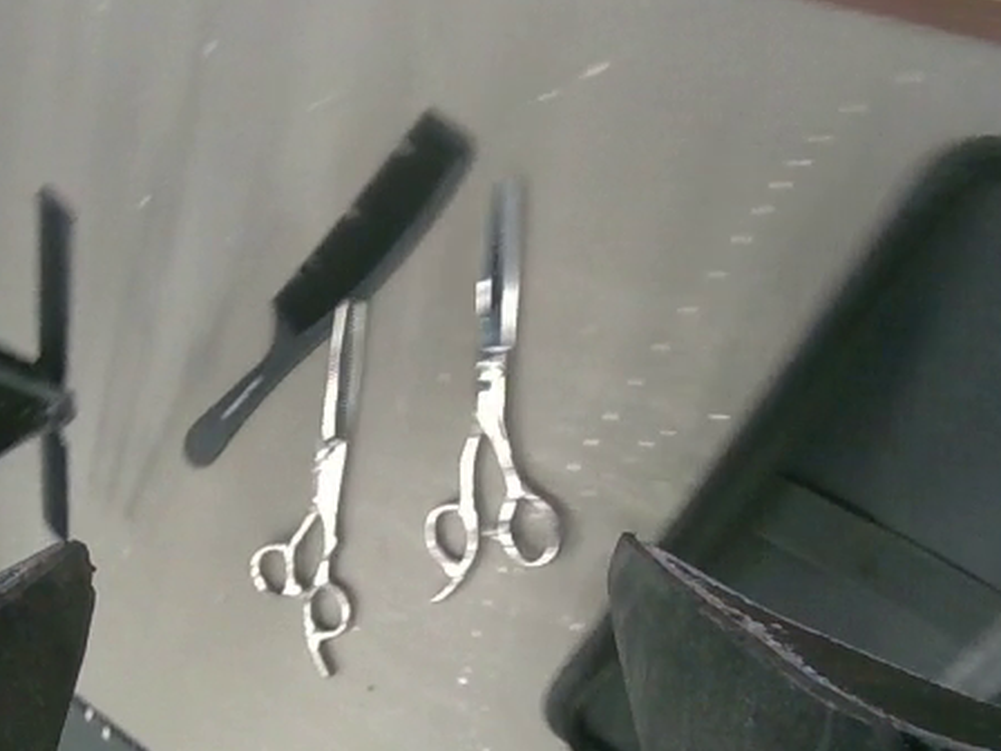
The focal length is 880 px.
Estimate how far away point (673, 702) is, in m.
0.120
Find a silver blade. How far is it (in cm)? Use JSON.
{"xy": [345, 343], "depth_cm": 37.9}
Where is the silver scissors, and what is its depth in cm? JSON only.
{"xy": [499, 282], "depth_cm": 33.7}
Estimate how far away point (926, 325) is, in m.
0.248
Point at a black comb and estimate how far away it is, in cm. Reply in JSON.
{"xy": [396, 208], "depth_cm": 35.9}
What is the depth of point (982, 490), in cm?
24.8
